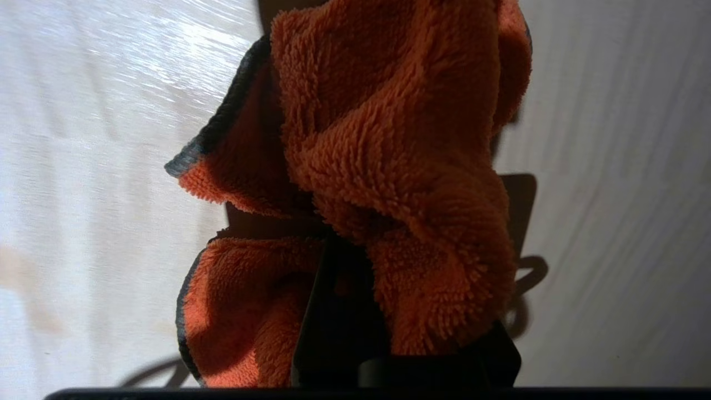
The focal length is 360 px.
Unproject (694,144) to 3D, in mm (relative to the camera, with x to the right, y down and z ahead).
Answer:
(125, -21, 131)

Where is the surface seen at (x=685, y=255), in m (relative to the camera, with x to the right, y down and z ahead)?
(0.151, 0.025, 0.163)

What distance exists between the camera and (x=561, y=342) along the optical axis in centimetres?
19.2

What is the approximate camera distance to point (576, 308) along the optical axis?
17.8cm

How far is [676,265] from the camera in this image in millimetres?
166

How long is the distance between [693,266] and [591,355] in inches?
2.79

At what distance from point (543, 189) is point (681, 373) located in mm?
180

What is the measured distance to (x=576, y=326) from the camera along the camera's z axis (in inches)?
7.33

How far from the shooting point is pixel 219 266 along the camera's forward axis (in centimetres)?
11.8

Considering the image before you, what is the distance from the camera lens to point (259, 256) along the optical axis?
0.120 meters

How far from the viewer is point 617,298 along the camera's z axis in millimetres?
176

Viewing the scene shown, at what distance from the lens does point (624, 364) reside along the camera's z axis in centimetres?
20.8

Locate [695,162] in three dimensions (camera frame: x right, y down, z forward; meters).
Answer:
(0.129, -0.015, 0.136)

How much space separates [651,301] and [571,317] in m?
0.040

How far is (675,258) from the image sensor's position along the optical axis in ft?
0.536
